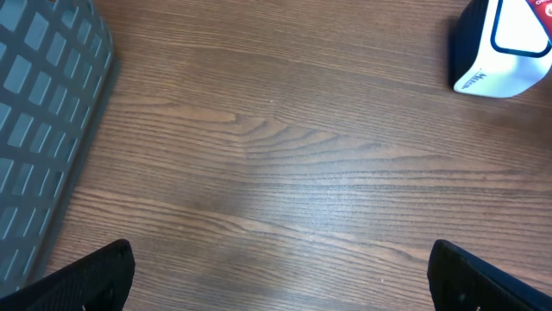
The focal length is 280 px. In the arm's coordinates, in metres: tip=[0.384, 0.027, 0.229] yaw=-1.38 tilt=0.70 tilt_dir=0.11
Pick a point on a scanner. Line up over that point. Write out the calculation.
Scanner: at (505, 47)
Where the gripper would land: (262, 235)
Error right in the picture ≈ 0.275 m
Error up in the picture ≈ 0.213 m
Picture right, in the arm's axes = (cos(yaw), sin(yaw)) = (cos(-1.38), sin(-1.38)) = (0.190, -0.982)
Picture up, in the arm's axes = (-sin(yaw), cos(yaw)) = (0.982, 0.190)
Move = error right × picture right + error up × picture up = 0.275 × (0.190, -0.982) + 0.213 × (0.982, 0.190) = (0.261, -0.230) m
Goal = tip + move = (0.384, 0.027) + (0.261, -0.230) = (0.645, -0.203) m
Distance to move = √(0.261² + (-0.230)²) = 0.348 m
Lined up already (within 0.02 m)? 0.348 ≥ 0.02, so no
